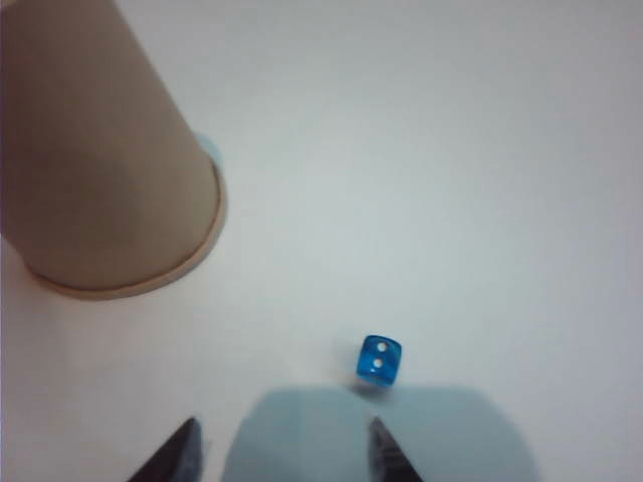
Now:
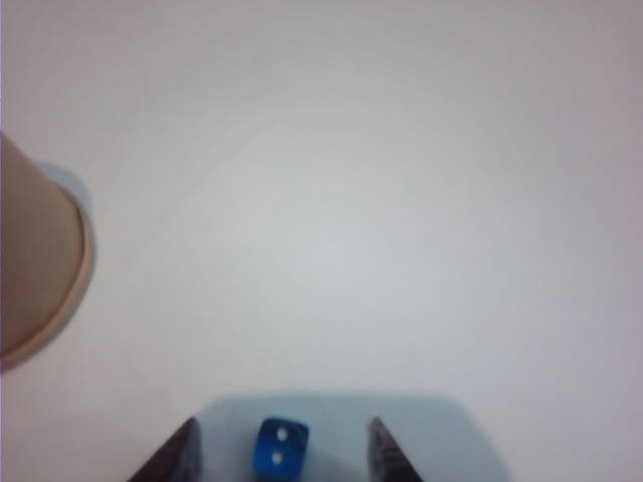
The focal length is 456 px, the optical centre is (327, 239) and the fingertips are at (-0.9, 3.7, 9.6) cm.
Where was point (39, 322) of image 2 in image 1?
[187, 253]
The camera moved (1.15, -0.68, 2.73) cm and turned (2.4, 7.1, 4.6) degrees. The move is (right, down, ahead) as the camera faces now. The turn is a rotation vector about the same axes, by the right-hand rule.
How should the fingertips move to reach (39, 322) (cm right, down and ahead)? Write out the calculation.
In image 1: (187, 253)
Lens distortion: small
With the camera's turn undone = (187, 253) rotated by (-2.4, -7.1, -4.6) degrees = (124, 287)
Disparity in x = 124 − 39 = 85 px
Pixels from centre = 124 − 327 = -203 px
Depth = (focal length × move right − pixels from centre × move ahead) / disparity = (456 × 1.15 − (-203) × 2.73) / 85 = (524.4 − (-554.19)) / 85 = 1078.59 / 85 = 12.7 cm
Right of the camera = (x − centre x) × depth / focal length = (39 − 327) × 12.7 / 456 = -8.0 cm
Down from the camera = (y − centre y) × depth / focal length = (322 − 239) × 12.7 / 456 = 2.3 cm
From the fingertips = (right, down, depth) − fingertips = (-8.0, 2.3, 12.7) − (-0.9, 3.7, 9.6) = (-7.1, -1.4, 3.1) cm
Between the fingers? no
